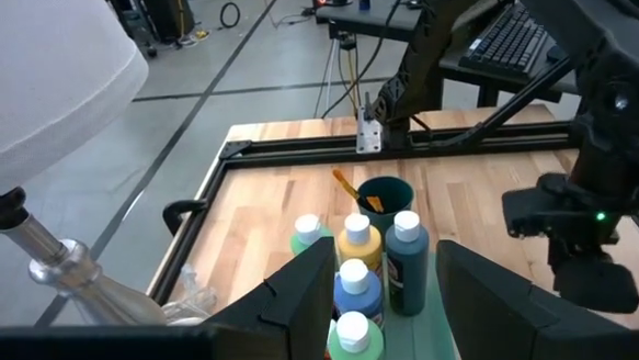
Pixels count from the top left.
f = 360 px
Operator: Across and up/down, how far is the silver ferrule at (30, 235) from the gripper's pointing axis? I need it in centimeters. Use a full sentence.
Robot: To center the silver ferrule at (30, 235) on the tool axis, the gripper moves 24.5 cm to the left and 6.2 cm down.
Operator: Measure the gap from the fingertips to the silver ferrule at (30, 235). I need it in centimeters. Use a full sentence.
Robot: Measured at the fingertips, my distance to the silver ferrule at (30, 235) is 28.5 cm.
